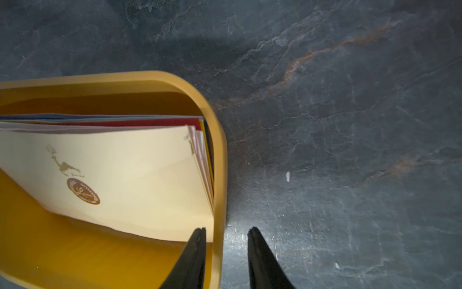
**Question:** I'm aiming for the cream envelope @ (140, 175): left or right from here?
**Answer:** Left

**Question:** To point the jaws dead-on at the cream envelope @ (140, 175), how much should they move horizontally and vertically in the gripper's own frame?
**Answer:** Left by 6.1 centimetres and up by 2.0 centimetres

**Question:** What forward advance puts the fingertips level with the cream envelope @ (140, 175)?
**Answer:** 2.8 centimetres

